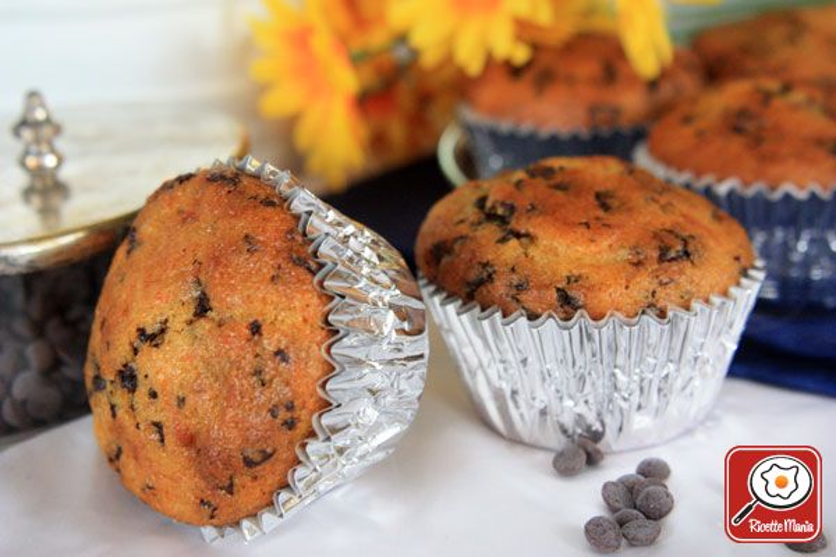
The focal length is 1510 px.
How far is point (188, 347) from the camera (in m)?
0.284
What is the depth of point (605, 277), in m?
0.311
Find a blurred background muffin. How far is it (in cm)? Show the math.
Position in the image: (569, 103)
Edge pixels: (466, 126), (700, 73)
Size in the image = √((700 - 466)² + (126 - 73)²) = 240 px
Physical size ≈ 7.2 cm
Depth = focal length × physical size / size in the image = 1510 × 7.2 / 240 = 45.3 cm
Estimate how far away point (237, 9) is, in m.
0.464
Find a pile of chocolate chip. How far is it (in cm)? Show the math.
Position in the image: (633, 507)
Edge pixels: (598, 550), (668, 465)
Size in the image = √((668 - 598)² + (550 - 465)²) = 110 px
Physical size ≈ 2.2 cm
Depth = focal length × physical size / size in the image = 1510 × 2.2 / 110 = 30.2 cm
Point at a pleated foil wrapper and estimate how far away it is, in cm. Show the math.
Position in the image: (354, 352)
Edge pixels: (340, 483), (357, 224)
Size in the image = √((357 - 340)² + (483 - 224)²) = 260 px
Physical size ≈ 5.0 cm
Depth = focal length × physical size / size in the image = 1510 × 5.0 / 260 = 29.0 cm
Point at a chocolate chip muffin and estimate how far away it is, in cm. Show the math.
Position in the image: (208, 350)
Edge pixels: (194, 522), (225, 169)
Size in the image = √((225 - 194)² + (522 - 169)²) = 354 px
Physical size ≈ 6.8 cm
Depth = focal length × physical size / size in the image = 1510 × 6.8 / 354 = 29.0 cm
